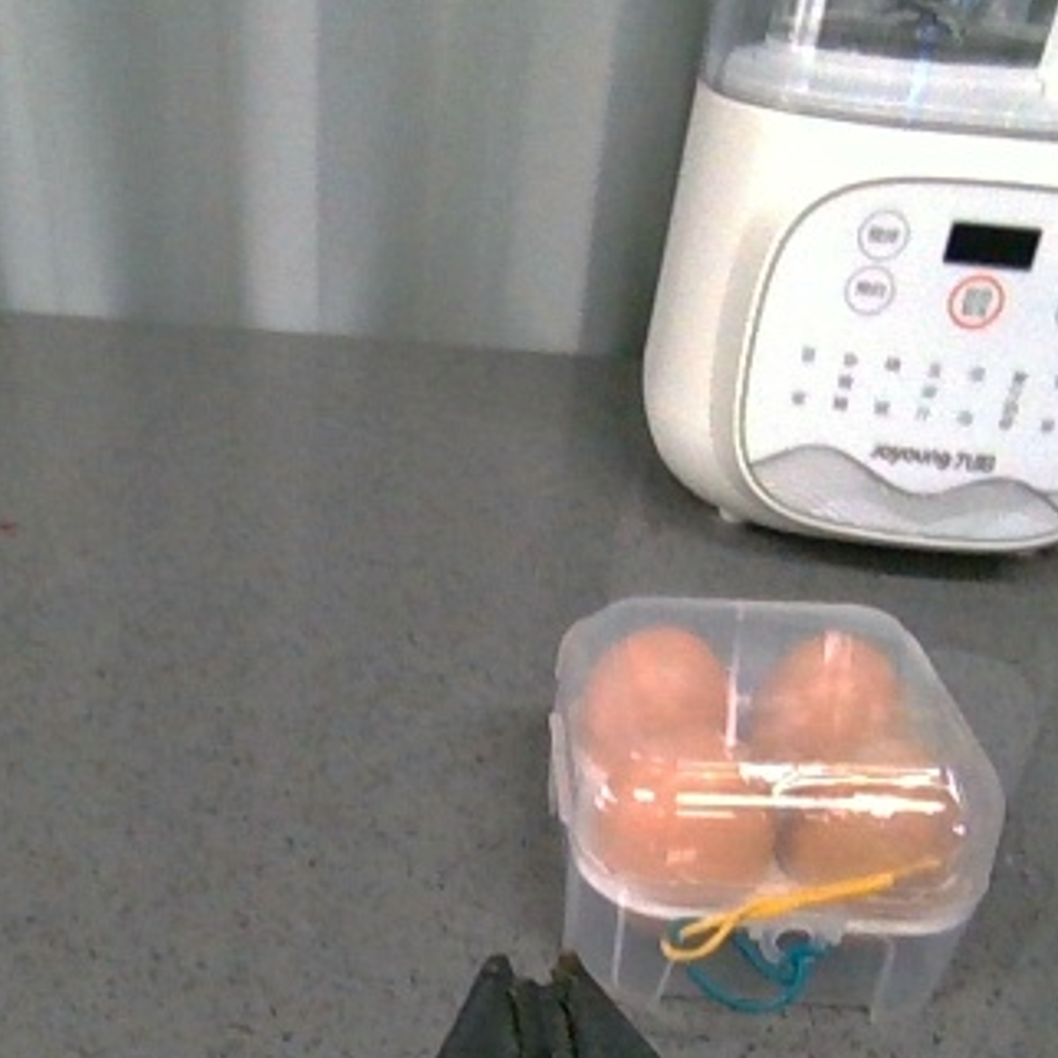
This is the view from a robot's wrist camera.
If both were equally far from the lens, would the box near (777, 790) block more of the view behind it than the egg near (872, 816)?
yes
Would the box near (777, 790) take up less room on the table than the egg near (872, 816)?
no
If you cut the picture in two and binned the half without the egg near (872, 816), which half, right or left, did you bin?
left
